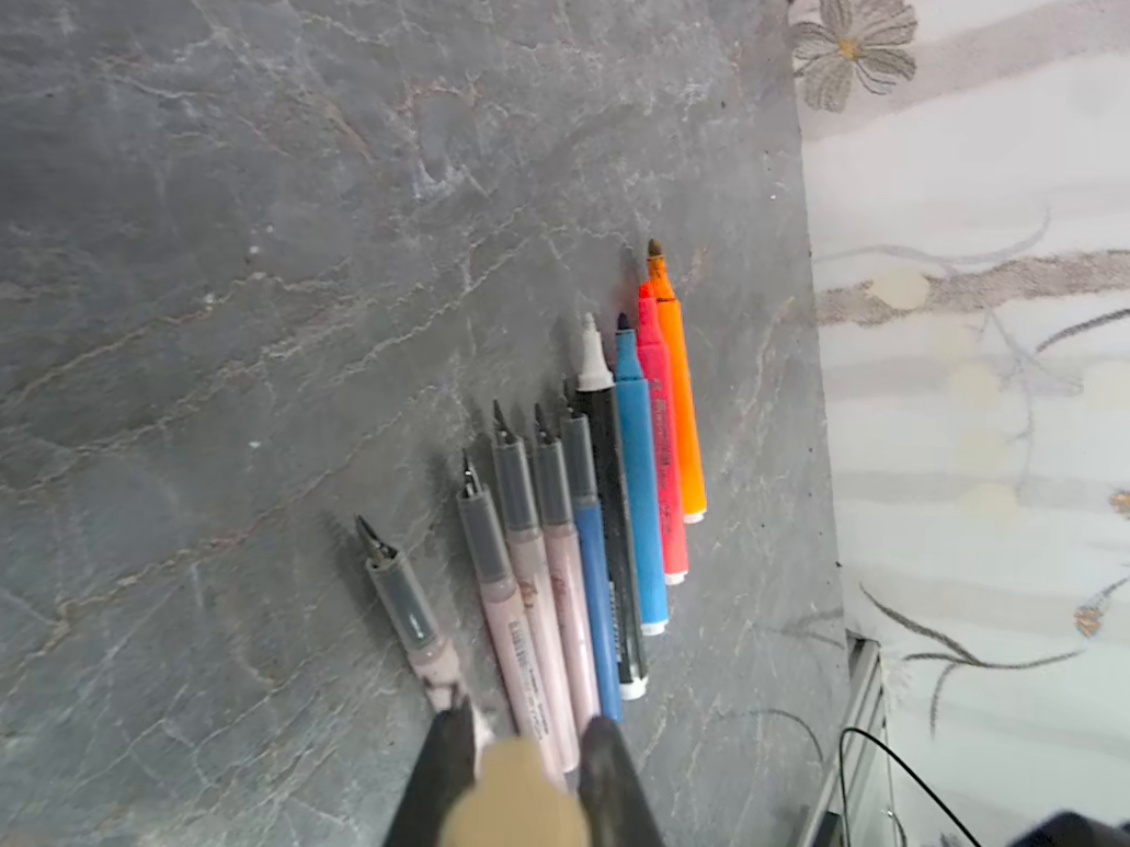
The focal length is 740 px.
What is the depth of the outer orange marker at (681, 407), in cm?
31.8
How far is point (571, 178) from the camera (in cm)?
28.8
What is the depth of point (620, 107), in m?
0.328
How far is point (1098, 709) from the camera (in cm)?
61.1
